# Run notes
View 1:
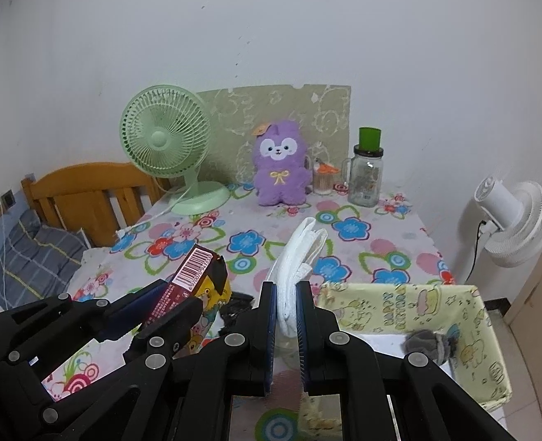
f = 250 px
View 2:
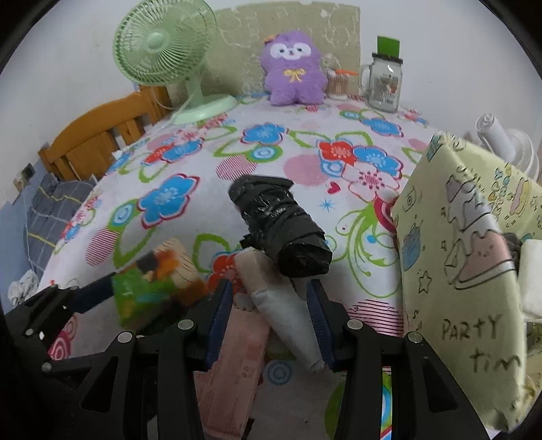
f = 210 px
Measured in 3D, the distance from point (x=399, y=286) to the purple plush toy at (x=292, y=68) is 44 centimetres.
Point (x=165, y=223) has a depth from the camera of 20 centimetres.
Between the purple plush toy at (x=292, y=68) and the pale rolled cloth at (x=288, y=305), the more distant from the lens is the purple plush toy.
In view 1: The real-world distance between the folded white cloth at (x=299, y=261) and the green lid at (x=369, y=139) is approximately 48 centimetres.
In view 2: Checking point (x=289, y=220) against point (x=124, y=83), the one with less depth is point (x=289, y=220).
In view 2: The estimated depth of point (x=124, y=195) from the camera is 25 centimetres.
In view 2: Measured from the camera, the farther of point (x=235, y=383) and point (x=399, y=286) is point (x=399, y=286).
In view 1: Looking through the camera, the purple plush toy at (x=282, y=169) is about 59 centimetres away.
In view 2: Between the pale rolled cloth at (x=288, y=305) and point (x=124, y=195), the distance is 27 centimetres.
